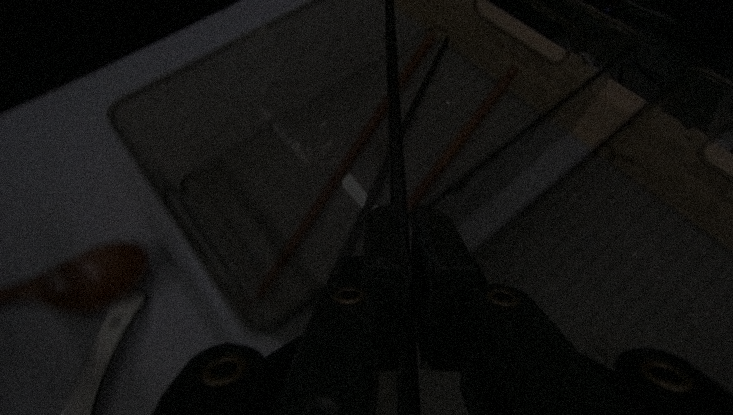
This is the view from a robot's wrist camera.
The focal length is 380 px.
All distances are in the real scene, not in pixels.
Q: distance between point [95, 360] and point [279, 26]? That's roughly 21.7 centimeters.
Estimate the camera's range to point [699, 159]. Close to 22.3 centimeters.
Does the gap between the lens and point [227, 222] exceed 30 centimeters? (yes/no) No.
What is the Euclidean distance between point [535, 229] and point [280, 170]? I'd say 17.4 centimeters.
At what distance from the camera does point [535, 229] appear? That's 23.8 centimeters.
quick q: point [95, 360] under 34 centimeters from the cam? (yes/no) Yes.
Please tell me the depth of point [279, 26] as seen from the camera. That's 23.2 centimeters.
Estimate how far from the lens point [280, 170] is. Point [280, 170] sits about 26.6 centimeters away.
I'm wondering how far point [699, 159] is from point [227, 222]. Just about 29.5 centimeters.
